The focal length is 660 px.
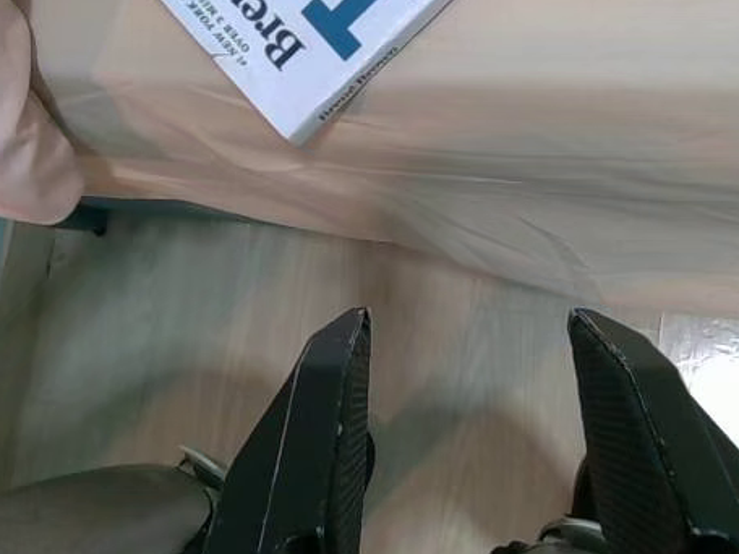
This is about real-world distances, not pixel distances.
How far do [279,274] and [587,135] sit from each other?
1.738 feet

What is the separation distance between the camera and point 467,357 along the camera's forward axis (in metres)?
0.657

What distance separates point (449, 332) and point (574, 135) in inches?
17.30

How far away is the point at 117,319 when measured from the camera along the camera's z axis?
81.9cm

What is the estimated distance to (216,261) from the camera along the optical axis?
767 millimetres

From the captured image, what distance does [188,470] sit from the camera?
41.5 centimetres

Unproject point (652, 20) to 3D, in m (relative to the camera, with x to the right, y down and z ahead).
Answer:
(0.096, -0.087, 0.211)

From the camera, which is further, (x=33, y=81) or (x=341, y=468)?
(x=33, y=81)

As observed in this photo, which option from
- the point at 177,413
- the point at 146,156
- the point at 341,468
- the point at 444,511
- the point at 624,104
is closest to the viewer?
the point at 341,468

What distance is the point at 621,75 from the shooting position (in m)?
0.217

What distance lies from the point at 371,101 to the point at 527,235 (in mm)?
120

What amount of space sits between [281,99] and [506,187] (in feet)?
0.353

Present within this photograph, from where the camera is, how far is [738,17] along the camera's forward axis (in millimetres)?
202

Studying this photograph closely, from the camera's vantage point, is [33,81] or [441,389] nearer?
[33,81]

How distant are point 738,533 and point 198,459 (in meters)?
0.403

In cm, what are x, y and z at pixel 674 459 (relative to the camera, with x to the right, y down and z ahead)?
(3.5, 2.1, 7.3)

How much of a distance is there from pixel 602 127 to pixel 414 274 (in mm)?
452

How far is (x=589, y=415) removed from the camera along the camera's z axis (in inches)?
4.00

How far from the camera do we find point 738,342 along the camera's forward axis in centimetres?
57.9

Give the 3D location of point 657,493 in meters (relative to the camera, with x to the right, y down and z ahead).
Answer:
(0.033, 0.025, 0.074)

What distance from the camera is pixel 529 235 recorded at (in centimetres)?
32.8

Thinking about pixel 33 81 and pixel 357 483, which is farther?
pixel 33 81

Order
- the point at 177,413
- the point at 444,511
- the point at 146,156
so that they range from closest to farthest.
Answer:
the point at 146,156
the point at 444,511
the point at 177,413
